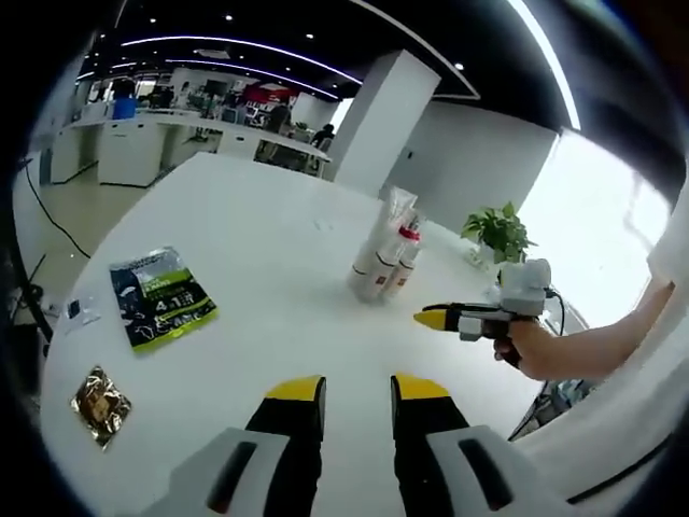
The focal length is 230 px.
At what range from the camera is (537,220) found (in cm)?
181.4

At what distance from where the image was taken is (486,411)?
10.58 inches

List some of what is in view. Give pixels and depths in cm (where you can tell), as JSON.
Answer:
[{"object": "green packet", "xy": [162, 298], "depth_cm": 19.4}, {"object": "gold sachet", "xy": [99, 404]}, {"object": "potted plant", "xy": [497, 228], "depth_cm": 91.9}, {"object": "white round table", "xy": [248, 226], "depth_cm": 41.2}]

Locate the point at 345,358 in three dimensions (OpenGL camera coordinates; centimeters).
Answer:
(-1.2, -10.4, -26.7)

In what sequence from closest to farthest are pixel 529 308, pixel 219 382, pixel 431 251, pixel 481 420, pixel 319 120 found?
pixel 219 382 → pixel 529 308 → pixel 481 420 → pixel 431 251 → pixel 319 120

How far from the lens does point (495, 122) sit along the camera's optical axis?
2.123 m

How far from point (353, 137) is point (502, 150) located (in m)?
1.887

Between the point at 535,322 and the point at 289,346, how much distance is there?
312 millimetres

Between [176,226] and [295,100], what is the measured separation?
21.589 ft

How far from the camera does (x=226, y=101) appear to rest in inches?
129.35

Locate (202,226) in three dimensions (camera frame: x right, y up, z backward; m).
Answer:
(-0.277, 0.085, -0.342)

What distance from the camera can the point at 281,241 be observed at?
423 mm

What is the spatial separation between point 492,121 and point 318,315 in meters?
3.438

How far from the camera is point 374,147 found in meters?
2.541

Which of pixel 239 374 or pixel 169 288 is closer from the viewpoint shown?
pixel 239 374

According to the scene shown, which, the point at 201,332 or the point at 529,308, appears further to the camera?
the point at 529,308

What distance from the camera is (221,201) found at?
442mm

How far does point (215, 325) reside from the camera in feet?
0.707
